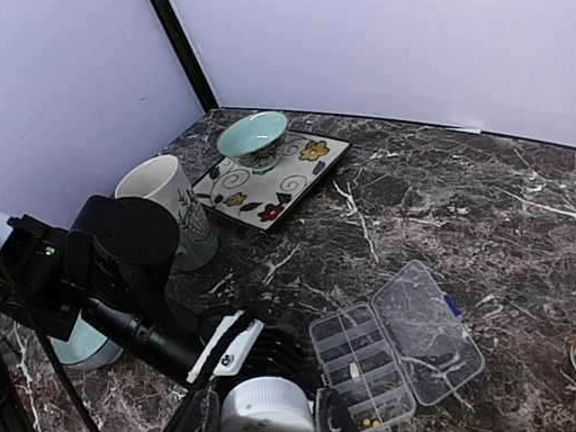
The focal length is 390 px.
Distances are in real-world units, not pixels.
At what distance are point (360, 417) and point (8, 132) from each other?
2.473 feet

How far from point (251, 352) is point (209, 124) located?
2.359ft

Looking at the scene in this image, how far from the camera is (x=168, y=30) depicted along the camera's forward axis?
81.4cm

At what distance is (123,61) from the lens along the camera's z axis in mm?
760

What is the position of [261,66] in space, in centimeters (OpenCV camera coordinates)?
(-5.3, -31.1, 76.5)

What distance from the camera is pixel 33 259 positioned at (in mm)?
237

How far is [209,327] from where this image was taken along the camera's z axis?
0.850 ft

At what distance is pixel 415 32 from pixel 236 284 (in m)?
0.444

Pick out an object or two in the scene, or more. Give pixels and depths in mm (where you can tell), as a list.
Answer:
- pale green bowl [253,137]
- mug [165,205]
- white-capped bottle [267,426]: 80 mm
- patterned plate [287,179]: 576 mm

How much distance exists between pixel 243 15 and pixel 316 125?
0.269 metres

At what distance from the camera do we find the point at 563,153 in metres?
0.440

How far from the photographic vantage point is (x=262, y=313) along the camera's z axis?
42.2 cm

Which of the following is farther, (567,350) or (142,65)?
(142,65)

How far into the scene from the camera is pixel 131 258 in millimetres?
214

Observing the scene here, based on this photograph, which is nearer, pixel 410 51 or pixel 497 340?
pixel 497 340

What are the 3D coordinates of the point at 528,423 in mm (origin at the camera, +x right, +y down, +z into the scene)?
(201, 170, 245)

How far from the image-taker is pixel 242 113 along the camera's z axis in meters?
0.838
